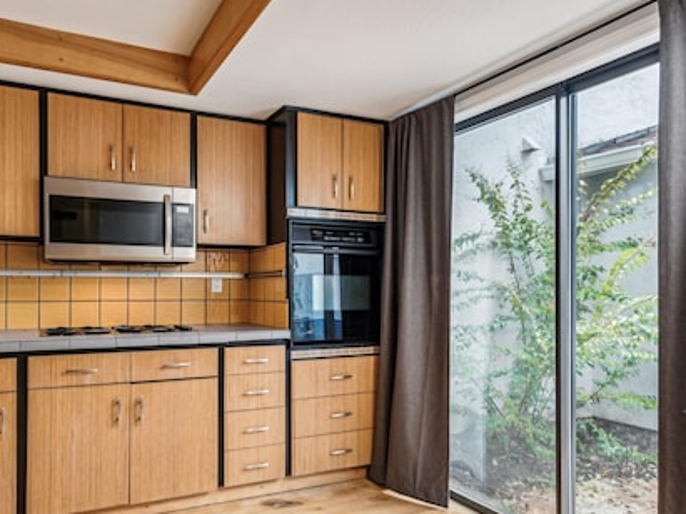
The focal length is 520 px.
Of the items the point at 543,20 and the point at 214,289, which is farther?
the point at 214,289

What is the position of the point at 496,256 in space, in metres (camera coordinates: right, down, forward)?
(0.81, 0.00, 2.89)

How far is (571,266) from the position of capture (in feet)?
8.09

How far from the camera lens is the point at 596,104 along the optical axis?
8.00 ft

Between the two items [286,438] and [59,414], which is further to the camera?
[286,438]

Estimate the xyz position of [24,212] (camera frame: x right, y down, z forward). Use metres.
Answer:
(-1.67, -0.23, 2.59)

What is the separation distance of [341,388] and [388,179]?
135 cm

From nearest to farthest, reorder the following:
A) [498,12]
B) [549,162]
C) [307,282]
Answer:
[498,12] → [549,162] → [307,282]

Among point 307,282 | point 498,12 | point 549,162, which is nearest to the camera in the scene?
point 498,12

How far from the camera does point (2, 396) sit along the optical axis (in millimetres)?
2208

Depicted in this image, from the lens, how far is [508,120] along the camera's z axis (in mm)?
2891

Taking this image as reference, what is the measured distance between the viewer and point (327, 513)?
268cm

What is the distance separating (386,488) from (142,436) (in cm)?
148

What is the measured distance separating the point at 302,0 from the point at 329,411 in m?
2.20

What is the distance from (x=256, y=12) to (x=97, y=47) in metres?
1.00

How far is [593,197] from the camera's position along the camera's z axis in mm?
2433

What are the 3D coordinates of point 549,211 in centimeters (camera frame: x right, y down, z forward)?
(98, -21, 260)

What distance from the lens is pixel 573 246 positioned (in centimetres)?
247

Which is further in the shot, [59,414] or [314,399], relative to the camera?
[314,399]

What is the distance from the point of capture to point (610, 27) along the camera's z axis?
7.32 ft

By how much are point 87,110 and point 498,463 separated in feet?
9.60

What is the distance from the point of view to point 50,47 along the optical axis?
7.88 ft

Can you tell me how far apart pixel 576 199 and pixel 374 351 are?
4.78ft
